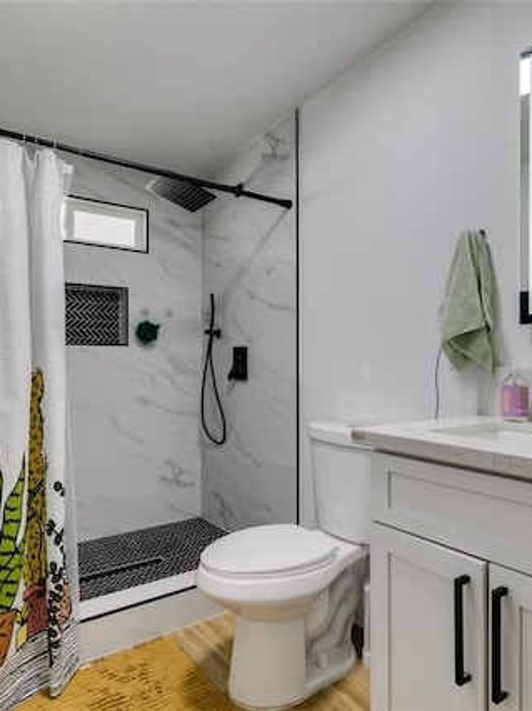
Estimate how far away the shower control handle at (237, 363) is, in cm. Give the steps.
Edges: (238, 345), (237, 381)
Actual size ≈ 21.1 cm
Apparent size = √((238 − 237)² + (381 − 345)²) = 36 px
Focal length ≈ 470 px
Depth = focal length × actual size / apparent size = 470 × 21.1 / 36 = 275.5 cm
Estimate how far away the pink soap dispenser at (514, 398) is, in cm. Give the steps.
Edges: (514, 369), (514, 421)
Actual size ≈ 15.0 cm
Apparent size = 421 − 369 = 52 px
Depth = focal length × actual size / apparent size = 470 × 15.0 / 52 = 135.6 cm
